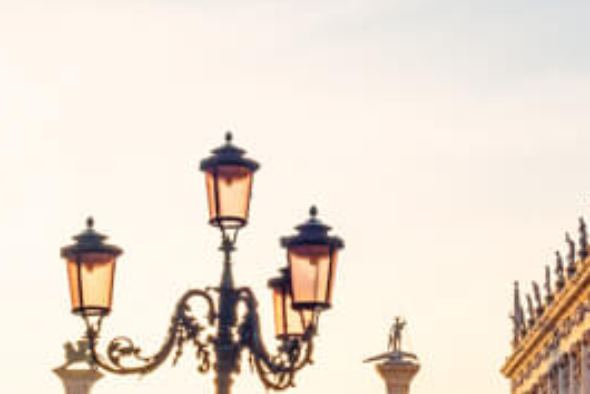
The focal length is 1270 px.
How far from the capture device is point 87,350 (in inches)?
397

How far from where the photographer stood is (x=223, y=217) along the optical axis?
32.0 ft

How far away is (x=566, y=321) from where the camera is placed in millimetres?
51558

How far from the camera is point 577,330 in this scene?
160 feet

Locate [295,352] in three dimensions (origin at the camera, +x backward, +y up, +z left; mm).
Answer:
(-10414, -1279, 0)

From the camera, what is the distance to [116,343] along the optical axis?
10208mm

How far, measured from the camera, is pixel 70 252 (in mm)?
9914

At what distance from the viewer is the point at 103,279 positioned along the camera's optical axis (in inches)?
389

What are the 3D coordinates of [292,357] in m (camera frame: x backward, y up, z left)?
(-10.41, -1.32, 0.02)

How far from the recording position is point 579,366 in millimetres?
48648

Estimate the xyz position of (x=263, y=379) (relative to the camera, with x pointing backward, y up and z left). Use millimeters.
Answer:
(-10260, -1476, 252)

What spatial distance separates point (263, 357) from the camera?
10103 mm
